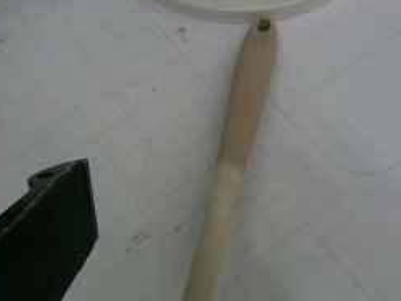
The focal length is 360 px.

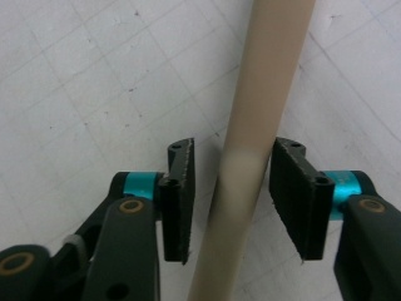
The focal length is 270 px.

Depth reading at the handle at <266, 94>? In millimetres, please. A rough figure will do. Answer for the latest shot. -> 81 millimetres.
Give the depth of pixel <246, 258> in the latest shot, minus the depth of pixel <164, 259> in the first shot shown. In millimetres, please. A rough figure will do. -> -82 millimetres.
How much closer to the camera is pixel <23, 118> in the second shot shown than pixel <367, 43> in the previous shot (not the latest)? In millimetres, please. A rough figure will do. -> 106 millimetres.
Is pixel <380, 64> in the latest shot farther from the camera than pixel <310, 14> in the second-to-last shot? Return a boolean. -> False
